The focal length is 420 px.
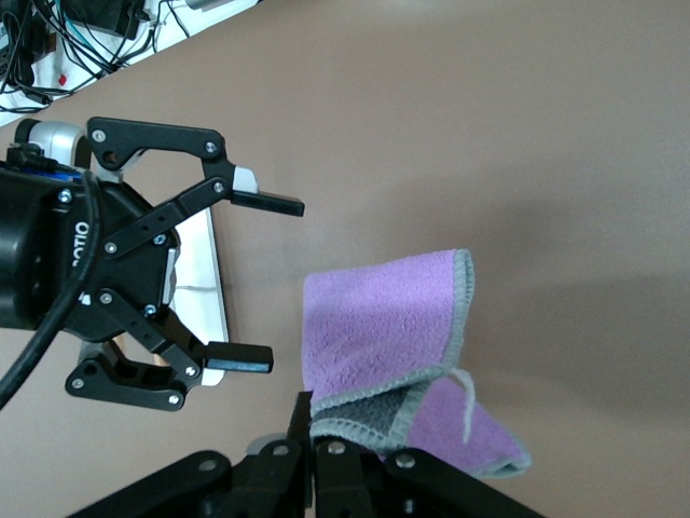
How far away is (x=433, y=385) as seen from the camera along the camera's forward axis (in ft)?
0.587

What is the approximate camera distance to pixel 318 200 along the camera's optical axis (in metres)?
0.522

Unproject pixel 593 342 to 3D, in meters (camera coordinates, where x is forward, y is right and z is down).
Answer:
(0.387, 0.230, 0.077)

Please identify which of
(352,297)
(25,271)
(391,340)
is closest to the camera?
(391,340)

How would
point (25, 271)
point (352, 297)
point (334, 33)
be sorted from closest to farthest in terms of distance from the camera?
point (352, 297)
point (25, 271)
point (334, 33)

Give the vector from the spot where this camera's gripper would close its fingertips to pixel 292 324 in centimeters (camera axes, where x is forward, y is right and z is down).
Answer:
(36.8, -5.9, 2.1)

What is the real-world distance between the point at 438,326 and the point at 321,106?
43.4 cm

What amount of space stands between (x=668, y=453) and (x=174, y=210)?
440 millimetres

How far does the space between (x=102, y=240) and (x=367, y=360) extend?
0.510 feet

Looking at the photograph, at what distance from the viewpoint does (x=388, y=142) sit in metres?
0.481

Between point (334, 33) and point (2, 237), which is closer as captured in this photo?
point (2, 237)

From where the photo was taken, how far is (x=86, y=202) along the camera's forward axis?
0.211 m

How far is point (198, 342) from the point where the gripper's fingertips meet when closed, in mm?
125

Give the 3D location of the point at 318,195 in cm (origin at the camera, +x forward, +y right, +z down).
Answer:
(52.2, -3.6, -8.1)

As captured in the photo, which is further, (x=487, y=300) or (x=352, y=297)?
(x=487, y=300)

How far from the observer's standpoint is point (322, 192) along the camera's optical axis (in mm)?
519

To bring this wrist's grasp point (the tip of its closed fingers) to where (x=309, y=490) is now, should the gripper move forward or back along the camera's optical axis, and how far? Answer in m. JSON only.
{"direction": "back", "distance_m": 0.039}

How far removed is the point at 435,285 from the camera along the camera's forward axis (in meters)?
0.163

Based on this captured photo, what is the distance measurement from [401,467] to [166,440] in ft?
2.070

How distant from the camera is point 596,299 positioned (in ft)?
1.268

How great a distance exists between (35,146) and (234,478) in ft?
0.701

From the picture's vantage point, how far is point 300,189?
20.98 inches

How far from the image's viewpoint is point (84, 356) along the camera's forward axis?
0.242 meters

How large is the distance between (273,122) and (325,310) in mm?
438

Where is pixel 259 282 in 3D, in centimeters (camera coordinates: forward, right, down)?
(55.9, -11.8, 2.9)

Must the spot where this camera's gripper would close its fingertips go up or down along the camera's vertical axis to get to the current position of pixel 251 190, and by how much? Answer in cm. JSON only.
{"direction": "up", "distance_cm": 9.9}

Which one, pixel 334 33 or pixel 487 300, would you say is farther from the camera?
pixel 334 33
